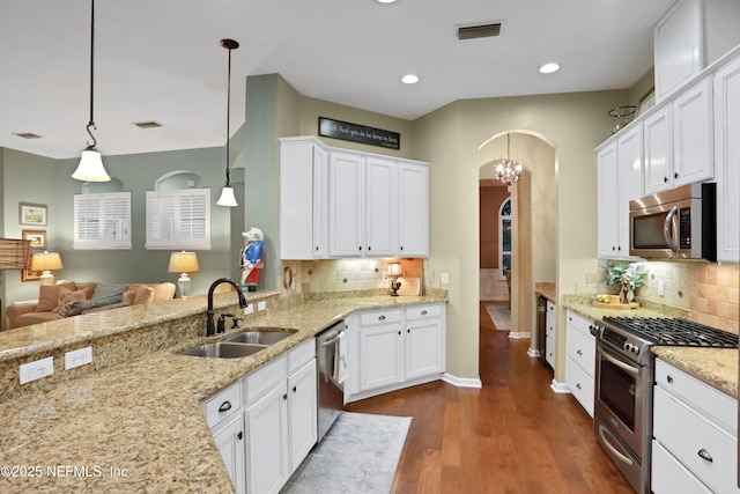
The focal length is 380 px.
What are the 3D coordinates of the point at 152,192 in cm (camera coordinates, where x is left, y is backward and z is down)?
(388, -678, -97)

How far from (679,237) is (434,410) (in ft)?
7.66

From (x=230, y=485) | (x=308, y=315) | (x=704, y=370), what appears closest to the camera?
(x=230, y=485)

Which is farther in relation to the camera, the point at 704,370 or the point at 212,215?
the point at 212,215

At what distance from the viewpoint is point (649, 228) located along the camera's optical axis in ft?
8.63

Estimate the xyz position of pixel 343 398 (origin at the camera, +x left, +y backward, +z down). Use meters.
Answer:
(0.23, -3.34, 1.33)

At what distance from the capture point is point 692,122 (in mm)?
2217

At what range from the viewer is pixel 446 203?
421cm

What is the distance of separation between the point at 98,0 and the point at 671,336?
4148 mm

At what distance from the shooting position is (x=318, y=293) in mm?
4004

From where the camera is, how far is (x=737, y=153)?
187 centimetres

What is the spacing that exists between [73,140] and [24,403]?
607 cm

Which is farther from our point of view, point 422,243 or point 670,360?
point 422,243

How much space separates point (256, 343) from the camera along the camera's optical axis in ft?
8.72

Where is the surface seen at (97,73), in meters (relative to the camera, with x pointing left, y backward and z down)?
(2.56, -3.58, -1.63)

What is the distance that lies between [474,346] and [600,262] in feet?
4.97

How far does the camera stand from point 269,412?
2.08 metres

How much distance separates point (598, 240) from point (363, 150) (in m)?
2.56

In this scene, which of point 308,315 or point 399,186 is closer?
point 308,315

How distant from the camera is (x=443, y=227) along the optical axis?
13.9 ft

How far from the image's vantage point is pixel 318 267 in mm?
4039

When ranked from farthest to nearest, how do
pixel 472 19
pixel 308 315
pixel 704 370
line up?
pixel 308 315, pixel 472 19, pixel 704 370

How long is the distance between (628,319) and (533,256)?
9.41 feet
